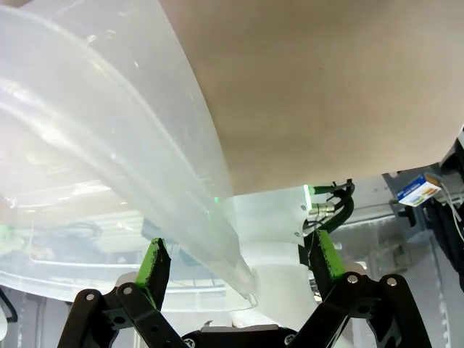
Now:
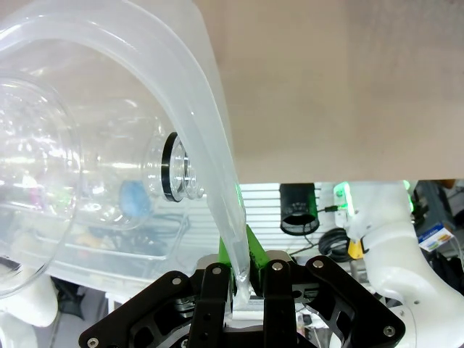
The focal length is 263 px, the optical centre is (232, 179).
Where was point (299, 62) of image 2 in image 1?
out of view
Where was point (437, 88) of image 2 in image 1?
[141, 46]
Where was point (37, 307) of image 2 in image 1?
out of view
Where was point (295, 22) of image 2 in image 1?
out of view
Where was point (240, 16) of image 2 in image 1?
out of view
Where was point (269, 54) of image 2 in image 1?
out of view
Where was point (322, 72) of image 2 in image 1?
out of view
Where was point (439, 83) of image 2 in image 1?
[137, 34]
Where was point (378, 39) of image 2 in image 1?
out of view
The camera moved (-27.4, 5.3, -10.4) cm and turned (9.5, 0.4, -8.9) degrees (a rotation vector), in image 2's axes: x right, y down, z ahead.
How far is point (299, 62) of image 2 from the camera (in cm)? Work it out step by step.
Same point in image 1: out of view, so can't triangulate
Depth by eye ≈ 23.6 cm
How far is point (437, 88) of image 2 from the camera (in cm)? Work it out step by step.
Same point in image 1: (141, 46)
Lens distortion: too large to triangulate
Depth by eye ≈ 22.6 cm
